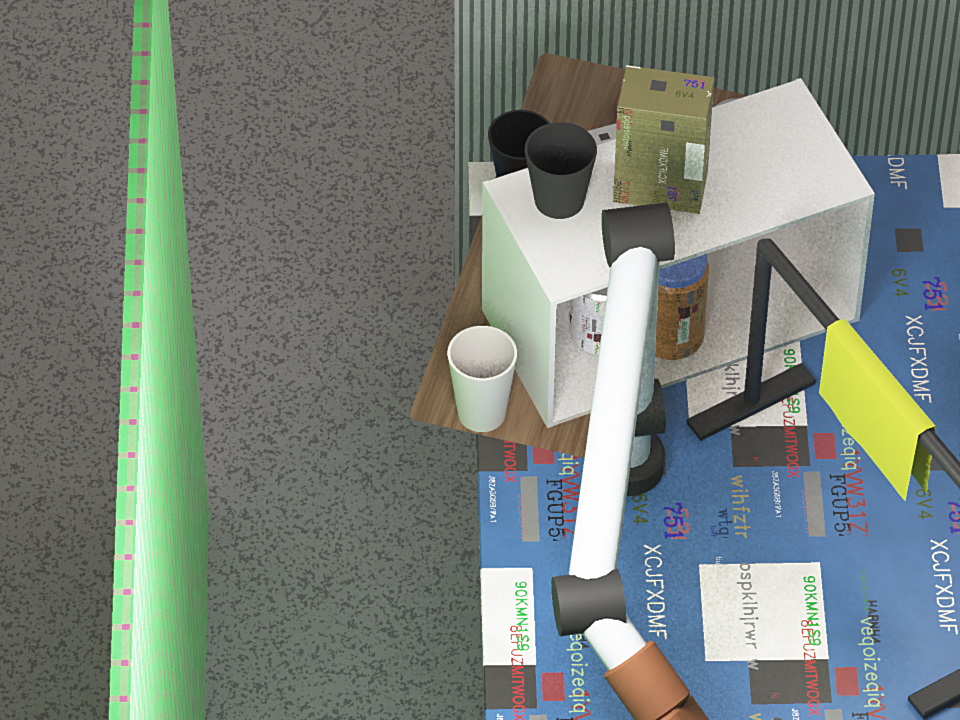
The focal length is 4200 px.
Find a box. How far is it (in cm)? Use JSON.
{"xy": [663, 138], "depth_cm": 466.2}
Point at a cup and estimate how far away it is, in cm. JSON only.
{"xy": [560, 167], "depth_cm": 476.5}
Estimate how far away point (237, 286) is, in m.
5.924
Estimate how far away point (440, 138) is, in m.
6.095
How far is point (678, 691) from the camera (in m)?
4.372
